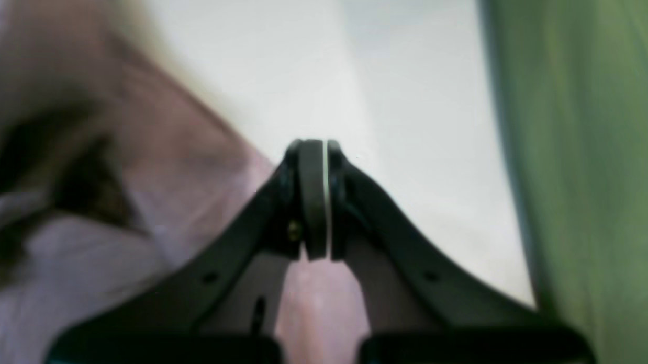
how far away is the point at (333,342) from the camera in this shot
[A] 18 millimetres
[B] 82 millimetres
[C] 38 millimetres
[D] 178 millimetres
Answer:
D
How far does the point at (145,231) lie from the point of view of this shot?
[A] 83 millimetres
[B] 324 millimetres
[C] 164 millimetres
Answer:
C
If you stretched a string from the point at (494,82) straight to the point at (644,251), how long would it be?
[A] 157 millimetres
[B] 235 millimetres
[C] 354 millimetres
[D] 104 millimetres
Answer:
A
